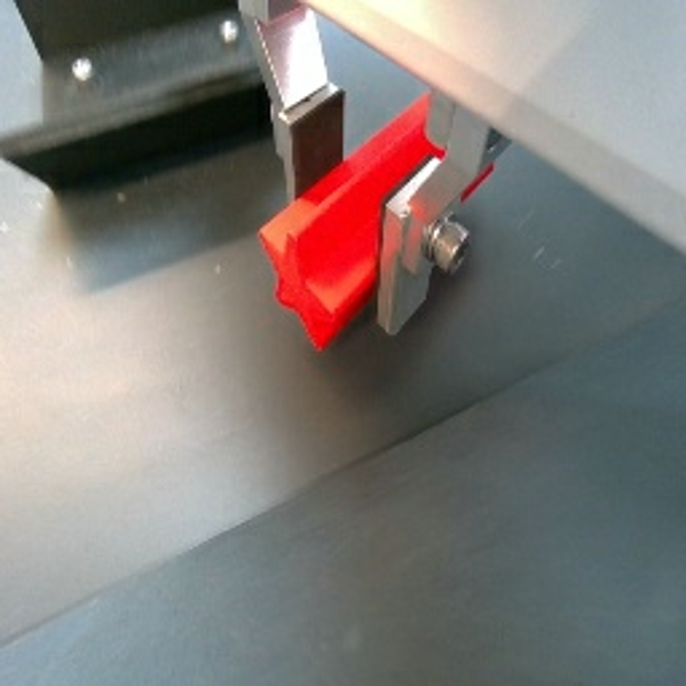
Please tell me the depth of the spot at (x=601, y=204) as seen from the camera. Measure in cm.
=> ~18.6cm
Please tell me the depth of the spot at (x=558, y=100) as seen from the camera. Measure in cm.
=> ~6.3cm
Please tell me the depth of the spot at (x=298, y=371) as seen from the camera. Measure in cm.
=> ~15.2cm
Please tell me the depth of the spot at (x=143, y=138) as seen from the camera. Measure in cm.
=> ~17.4cm
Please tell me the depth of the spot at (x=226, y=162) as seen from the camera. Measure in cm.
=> ~19.8cm
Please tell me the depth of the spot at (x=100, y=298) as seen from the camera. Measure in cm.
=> ~16.5cm
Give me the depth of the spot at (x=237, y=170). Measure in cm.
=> ~19.5cm
